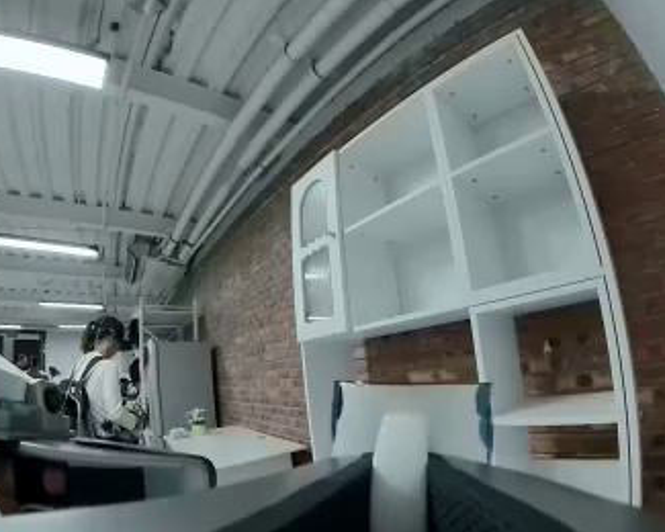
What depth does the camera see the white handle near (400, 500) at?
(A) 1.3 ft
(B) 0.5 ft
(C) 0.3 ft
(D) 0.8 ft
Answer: C
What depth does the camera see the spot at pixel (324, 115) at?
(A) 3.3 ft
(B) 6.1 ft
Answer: B
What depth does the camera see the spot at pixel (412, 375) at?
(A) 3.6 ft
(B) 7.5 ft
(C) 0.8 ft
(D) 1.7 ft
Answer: A
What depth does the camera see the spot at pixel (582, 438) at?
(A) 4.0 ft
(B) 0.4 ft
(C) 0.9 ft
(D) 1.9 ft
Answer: D
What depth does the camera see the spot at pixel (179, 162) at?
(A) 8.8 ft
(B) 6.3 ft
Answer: A
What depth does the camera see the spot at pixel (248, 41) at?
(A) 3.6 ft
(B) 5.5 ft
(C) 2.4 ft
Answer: B
